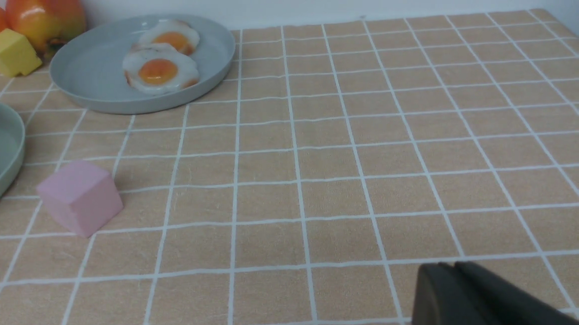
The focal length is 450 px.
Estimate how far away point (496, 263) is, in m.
0.279
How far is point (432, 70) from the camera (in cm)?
45.0
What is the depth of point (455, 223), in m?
0.304
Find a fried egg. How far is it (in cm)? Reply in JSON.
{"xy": [161, 70], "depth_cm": 45.4}
